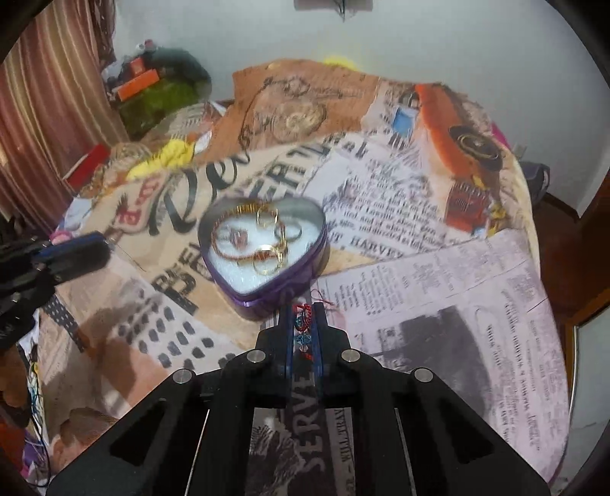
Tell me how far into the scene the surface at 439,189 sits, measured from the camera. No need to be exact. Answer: About 226 millimeters
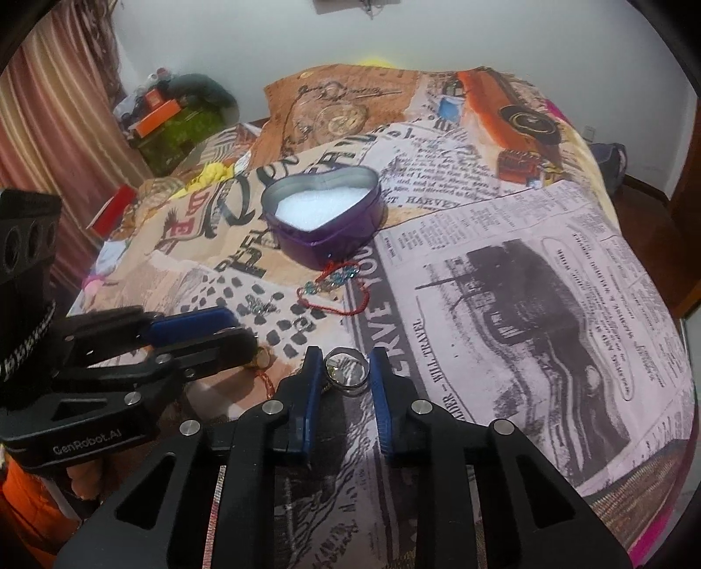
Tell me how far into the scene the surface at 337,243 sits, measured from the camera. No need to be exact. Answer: About 185 millimeters
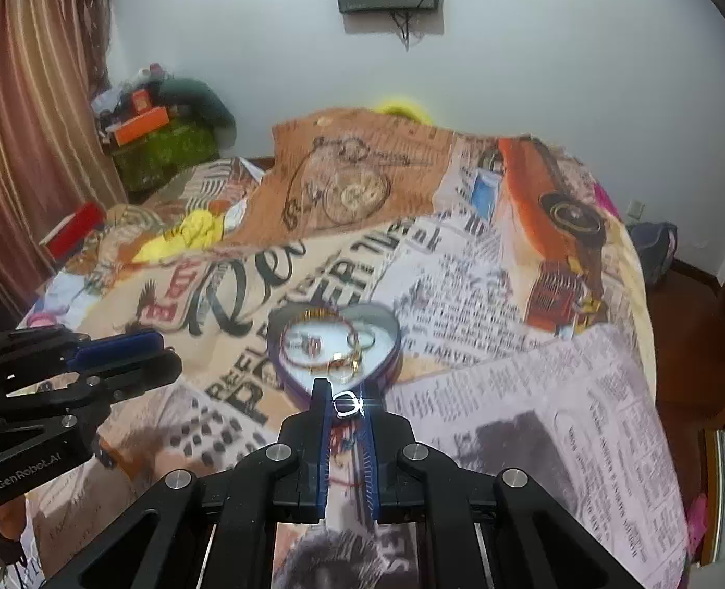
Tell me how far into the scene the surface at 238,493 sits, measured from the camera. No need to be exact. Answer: About 59 millimeters
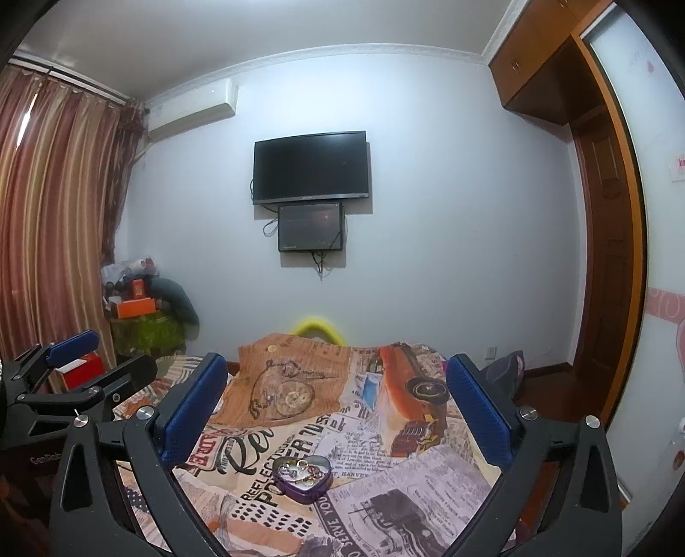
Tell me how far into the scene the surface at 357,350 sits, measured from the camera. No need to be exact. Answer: About 1066 millimeters
